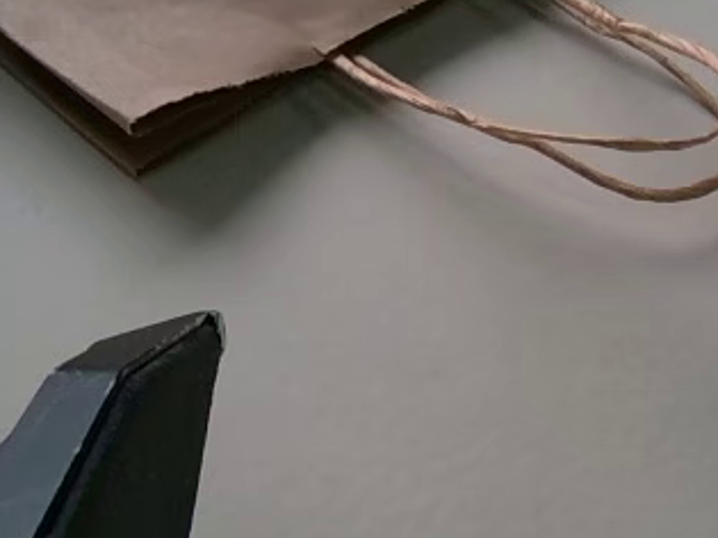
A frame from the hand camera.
Please determine how far apart the spot at pixel (411, 254) and the spot at pixel (288, 55) are.
a: 11.0 centimetres
b: 21.3 centimetres
c: 5.6 centimetres

c

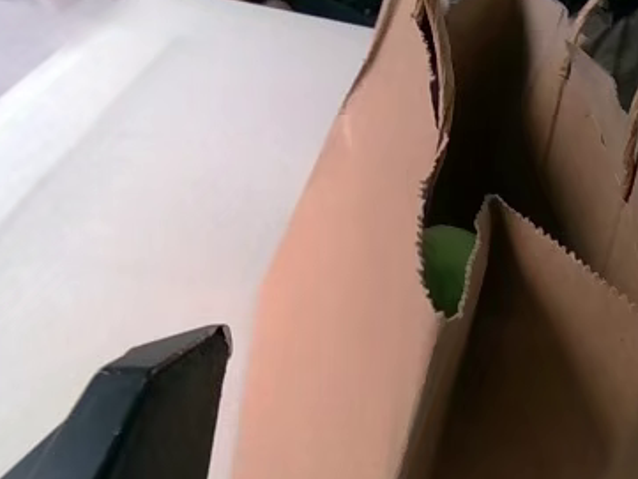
Please determine how far apart the spot at pixel (25, 91) and the spot at pixel (189, 467) are.
a: 163.9 centimetres
b: 17.1 centimetres
c: 77.2 centimetres
d: 36.3 centimetres

d

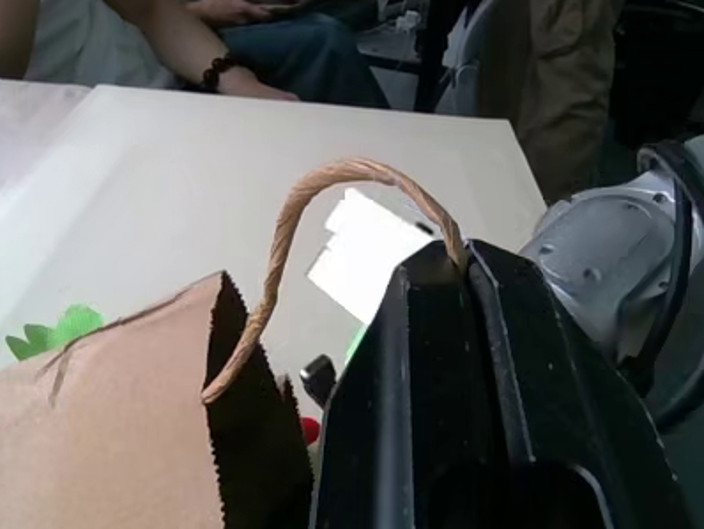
Please determine how far apart the spot at pixel (581, 229) and the spot at pixel (69, 404) are.
a: 33.0 centimetres
b: 8.0 centimetres
c: 16.3 centimetres

c

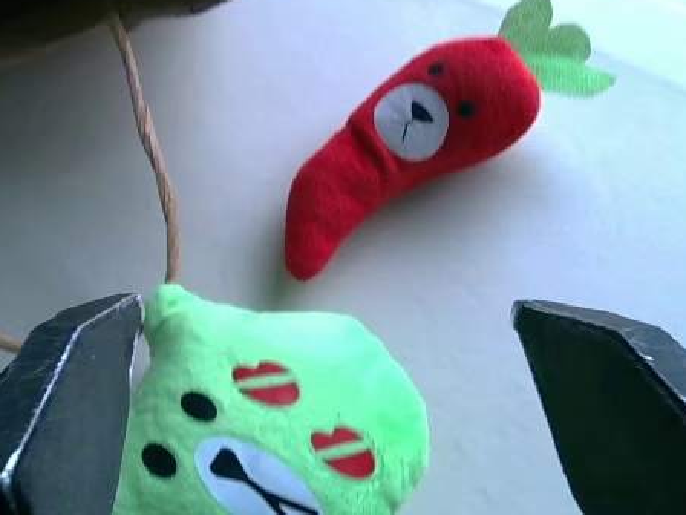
Please determine how far apart the spot at pixel (195, 380) and the spot at pixel (34, 488) are.
a: 4.0 centimetres
b: 6.4 centimetres

b

